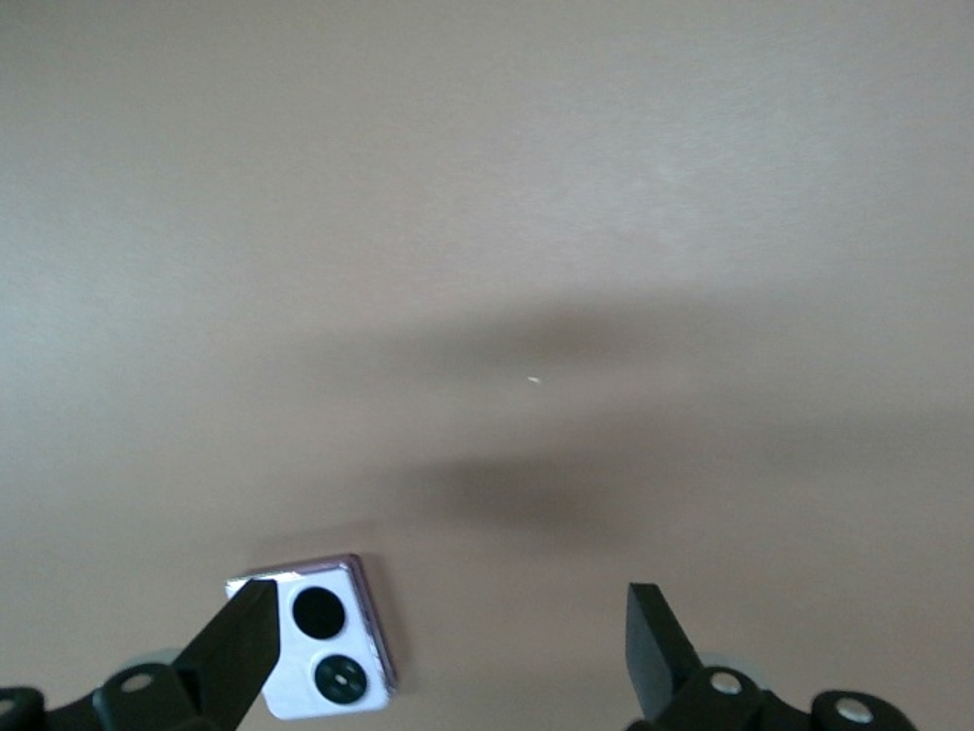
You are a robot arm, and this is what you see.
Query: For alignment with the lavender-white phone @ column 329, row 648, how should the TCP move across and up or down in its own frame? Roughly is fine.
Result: Aligning the claw with the lavender-white phone @ column 329, row 648 in the gripper's frame takes 8 centimetres to the left and 10 centimetres down.
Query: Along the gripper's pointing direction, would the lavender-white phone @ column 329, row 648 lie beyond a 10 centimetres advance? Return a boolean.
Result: true
